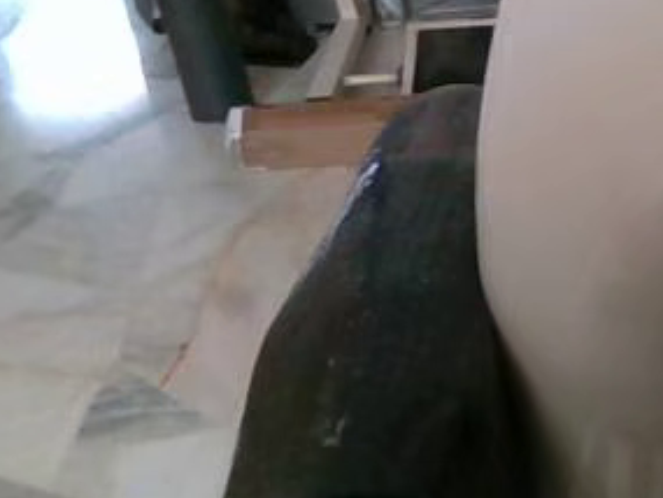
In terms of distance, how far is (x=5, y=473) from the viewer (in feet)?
3.93

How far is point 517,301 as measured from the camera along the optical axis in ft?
0.20

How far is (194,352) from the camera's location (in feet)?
4.23

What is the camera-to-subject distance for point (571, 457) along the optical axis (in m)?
0.07
